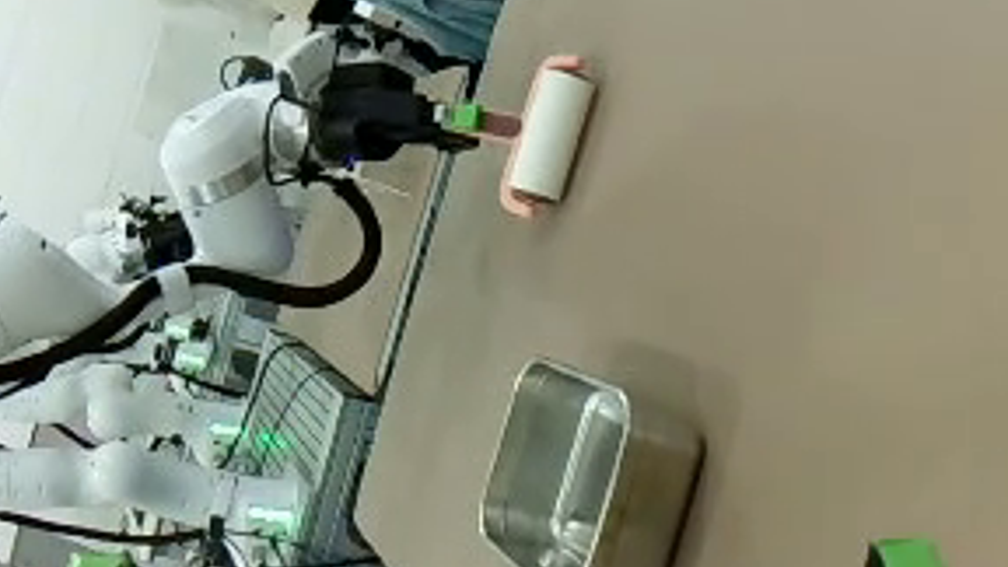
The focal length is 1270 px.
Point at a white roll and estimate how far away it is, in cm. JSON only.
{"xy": [540, 162], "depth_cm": 102.9}
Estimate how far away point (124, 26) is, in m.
4.871
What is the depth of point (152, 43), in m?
4.909
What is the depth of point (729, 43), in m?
0.823
